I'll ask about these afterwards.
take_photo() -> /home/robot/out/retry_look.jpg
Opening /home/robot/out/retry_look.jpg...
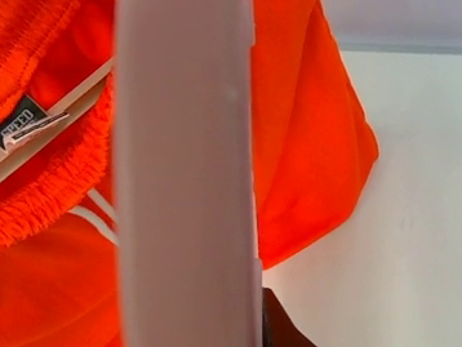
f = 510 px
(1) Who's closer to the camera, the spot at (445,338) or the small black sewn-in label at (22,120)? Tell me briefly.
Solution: The closer one is the small black sewn-in label at (22,120).
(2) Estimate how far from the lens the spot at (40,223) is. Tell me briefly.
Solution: The spot at (40,223) sits about 26.3 centimetres away.
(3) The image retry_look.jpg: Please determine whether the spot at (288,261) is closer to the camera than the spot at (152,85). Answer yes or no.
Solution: No
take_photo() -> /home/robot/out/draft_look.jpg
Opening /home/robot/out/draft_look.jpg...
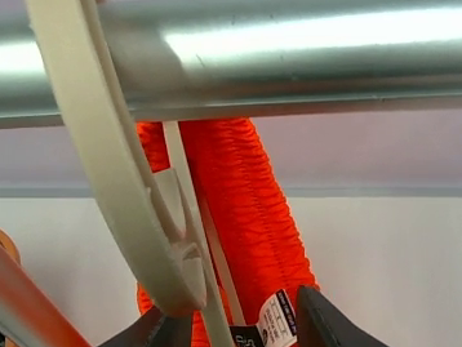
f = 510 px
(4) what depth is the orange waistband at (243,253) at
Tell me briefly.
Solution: Its depth is about 20.9 centimetres.
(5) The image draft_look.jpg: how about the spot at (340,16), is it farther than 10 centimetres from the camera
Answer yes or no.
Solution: No
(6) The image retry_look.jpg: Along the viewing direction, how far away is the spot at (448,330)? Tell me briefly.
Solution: The camera is 49.9 centimetres from the spot at (448,330).
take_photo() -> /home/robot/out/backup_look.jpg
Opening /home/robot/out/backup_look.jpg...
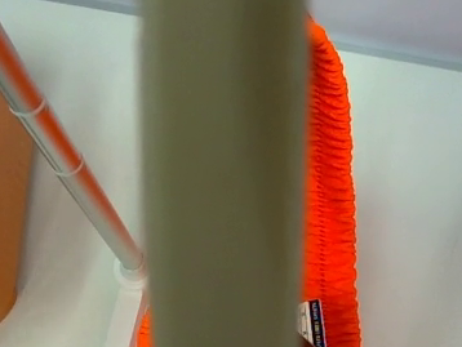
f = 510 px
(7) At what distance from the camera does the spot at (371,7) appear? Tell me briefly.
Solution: Roughly 67.3 centimetres from the viewpoint.
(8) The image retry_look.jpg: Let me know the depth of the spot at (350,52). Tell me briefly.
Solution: Its depth is about 69.9 centimetres.
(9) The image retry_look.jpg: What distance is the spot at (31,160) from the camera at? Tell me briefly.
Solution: Close to 28.9 centimetres.
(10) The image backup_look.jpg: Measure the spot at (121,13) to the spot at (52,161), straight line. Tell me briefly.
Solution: They're about 51.2 centimetres apart.
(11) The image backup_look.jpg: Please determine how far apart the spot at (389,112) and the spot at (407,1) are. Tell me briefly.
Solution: roughly 13.6 centimetres
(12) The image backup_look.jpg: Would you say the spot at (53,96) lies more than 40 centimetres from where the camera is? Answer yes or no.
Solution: Yes
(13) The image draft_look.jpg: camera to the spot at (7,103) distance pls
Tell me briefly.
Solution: It's 8.9 centimetres away.
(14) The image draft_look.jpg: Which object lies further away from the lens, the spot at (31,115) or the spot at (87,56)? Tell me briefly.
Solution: The farther one is the spot at (31,115).
